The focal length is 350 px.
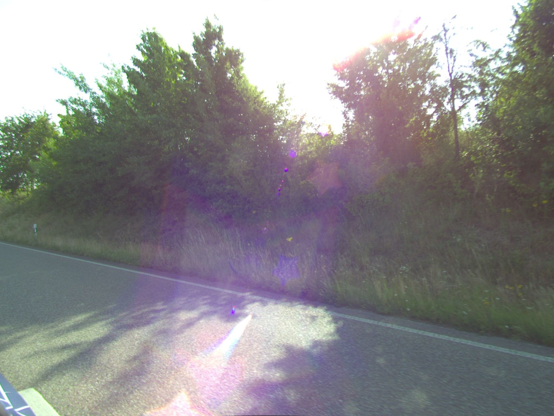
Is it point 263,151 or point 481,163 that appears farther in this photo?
point 263,151

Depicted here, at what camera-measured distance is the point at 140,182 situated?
17214 millimetres

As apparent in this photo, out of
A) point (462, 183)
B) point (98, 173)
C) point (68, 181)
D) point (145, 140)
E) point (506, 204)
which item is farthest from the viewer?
point (68, 181)

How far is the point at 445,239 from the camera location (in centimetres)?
817

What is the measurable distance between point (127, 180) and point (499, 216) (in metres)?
16.9

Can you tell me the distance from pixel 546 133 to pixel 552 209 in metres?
1.61

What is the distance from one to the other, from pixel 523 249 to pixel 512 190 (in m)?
1.85

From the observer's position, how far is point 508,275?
6683 millimetres

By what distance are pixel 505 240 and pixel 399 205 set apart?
289cm

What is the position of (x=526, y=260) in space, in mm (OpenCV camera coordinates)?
(4703, 954, 6666)

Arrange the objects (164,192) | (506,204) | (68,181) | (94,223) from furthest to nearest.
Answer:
(68,181)
(94,223)
(164,192)
(506,204)

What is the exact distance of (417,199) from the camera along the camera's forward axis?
31.2 feet

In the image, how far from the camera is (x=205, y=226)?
554 inches

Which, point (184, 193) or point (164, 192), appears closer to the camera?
point (184, 193)

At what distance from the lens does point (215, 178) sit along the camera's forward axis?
14215 mm

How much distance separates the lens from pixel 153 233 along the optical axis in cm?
1491

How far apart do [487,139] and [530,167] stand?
241 centimetres

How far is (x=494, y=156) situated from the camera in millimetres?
9529

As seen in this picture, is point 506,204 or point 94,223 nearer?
point 506,204

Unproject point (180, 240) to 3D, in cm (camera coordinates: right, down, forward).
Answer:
(-394, 128, 1403)

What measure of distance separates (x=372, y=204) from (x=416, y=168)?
6.93ft

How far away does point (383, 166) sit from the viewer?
9.93 m

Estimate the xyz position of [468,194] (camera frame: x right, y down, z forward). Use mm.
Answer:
(4715, -316, 8629)
